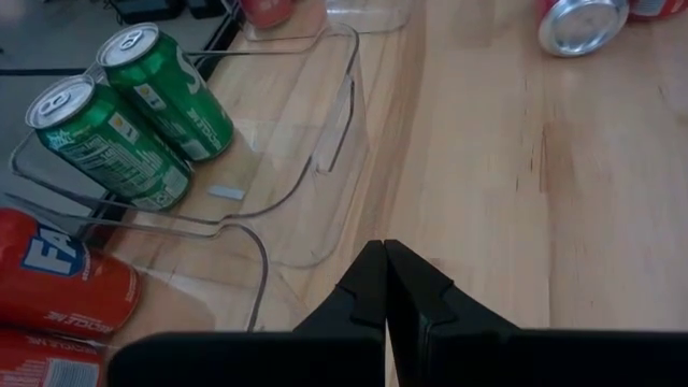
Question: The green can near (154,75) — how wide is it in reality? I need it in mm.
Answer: Best guess: 58mm.

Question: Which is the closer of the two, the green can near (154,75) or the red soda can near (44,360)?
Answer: The red soda can, by the look of it.

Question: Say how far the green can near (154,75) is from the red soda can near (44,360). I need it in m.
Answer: ~0.214m

